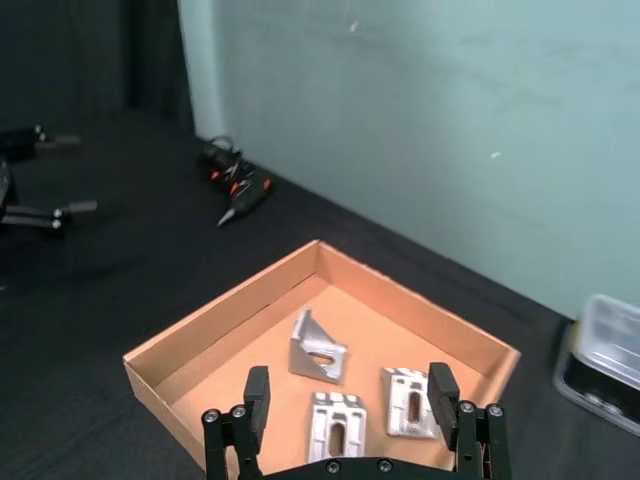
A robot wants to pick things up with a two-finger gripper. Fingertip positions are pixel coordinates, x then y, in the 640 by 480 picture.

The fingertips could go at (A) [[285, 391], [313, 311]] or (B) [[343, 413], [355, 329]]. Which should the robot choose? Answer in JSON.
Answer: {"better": "A", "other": "slips"}

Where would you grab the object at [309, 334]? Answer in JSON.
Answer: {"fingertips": [[276, 371], [347, 339]]}

